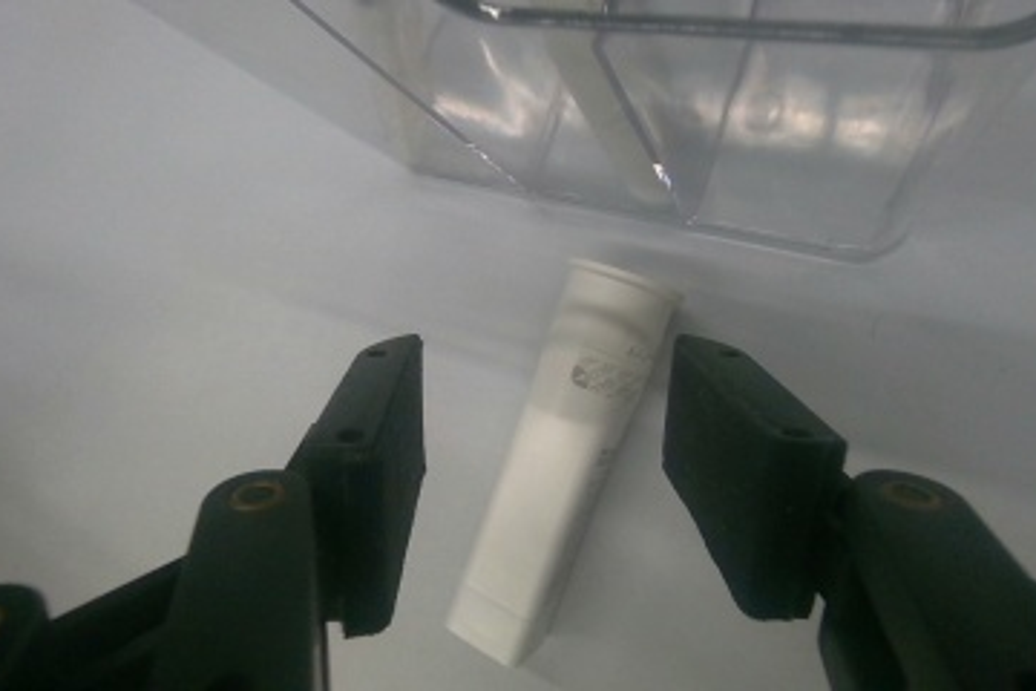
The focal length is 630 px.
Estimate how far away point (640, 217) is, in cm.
15.4
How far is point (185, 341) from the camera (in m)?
0.216
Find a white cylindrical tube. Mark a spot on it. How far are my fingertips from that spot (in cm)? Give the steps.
Where the fingertips would meet: at (530, 381), depth ~ 11.2 cm
White cylindrical tube: at (614, 309), depth ~ 13.0 cm
Ahead = object depth - fingertip depth = 13.0 - 11.2 = 1.8 cm
Right of the fingertips ~ 1.9 cm
Down from the fingertips ~ -1.4 cm
Total distance = sqrt(ahead**2 + right**2 + down**2) = sqrt(1.8**2 + 1.9**2 + (-1.4)**2) = 3.0 cm
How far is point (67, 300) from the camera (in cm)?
24.6
